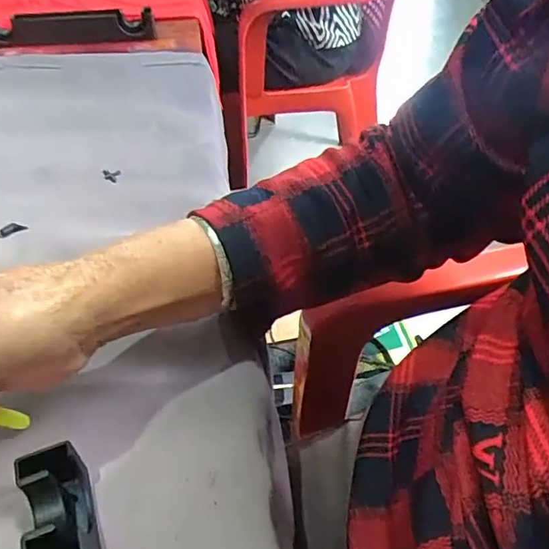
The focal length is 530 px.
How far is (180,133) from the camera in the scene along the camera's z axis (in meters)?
0.489

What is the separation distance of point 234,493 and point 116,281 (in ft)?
0.378

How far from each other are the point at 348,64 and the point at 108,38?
0.537 m

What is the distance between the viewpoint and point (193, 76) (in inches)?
22.17

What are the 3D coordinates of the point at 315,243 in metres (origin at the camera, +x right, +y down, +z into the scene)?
(0.022, -0.017, 0.285)

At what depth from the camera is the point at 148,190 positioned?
0.441 meters

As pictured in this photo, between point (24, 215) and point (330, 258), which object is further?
point (24, 215)

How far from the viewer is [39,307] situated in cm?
21.5

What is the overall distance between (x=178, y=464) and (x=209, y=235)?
0.377ft

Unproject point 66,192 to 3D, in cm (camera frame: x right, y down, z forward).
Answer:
(-16.7, -6.6, 43.0)

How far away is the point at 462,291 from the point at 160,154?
28.0 centimetres

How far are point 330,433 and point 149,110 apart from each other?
0.339 metres

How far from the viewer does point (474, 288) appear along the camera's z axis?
0.384m

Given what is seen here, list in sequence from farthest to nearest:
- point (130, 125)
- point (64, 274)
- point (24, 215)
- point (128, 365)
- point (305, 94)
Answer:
point (305, 94)
point (130, 125)
point (24, 215)
point (128, 365)
point (64, 274)

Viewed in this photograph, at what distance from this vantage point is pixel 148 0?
0.764 meters

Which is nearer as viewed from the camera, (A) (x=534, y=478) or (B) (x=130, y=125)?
(A) (x=534, y=478)

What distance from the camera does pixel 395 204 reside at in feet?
0.982

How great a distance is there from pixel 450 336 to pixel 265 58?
29.29 inches

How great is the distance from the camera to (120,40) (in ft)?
2.102

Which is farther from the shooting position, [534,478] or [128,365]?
[128,365]

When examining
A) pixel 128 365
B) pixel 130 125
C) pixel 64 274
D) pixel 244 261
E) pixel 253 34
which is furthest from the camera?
pixel 253 34

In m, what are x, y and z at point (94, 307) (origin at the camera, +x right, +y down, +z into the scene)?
(-0.078, 0.015, 0.232)

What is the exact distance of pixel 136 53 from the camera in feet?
2.029
